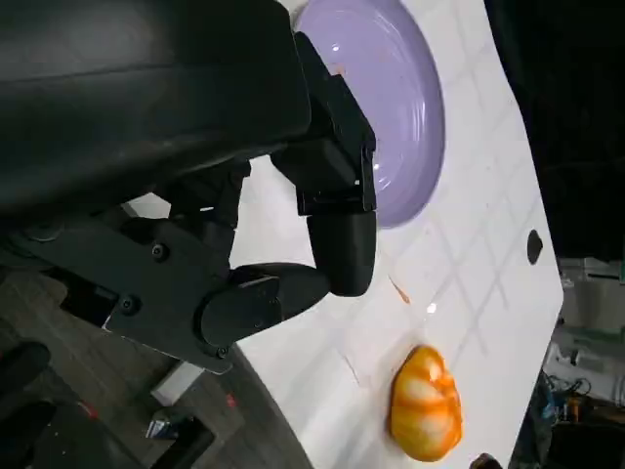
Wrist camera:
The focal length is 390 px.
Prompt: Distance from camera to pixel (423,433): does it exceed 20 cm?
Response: Yes.

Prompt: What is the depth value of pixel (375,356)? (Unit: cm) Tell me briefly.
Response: I'd say 36.8 cm.

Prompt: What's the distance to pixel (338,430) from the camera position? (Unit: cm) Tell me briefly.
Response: Roughly 33.5 cm from the viewpoint.

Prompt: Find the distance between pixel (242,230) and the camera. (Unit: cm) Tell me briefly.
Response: About 26.4 cm.

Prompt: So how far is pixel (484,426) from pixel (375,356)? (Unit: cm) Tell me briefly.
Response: Estimated: 28.4 cm.

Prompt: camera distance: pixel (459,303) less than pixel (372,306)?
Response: No.

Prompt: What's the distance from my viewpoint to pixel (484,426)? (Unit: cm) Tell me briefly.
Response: About 53.0 cm.

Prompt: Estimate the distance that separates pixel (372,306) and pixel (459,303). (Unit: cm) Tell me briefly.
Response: My estimate is 16.7 cm.

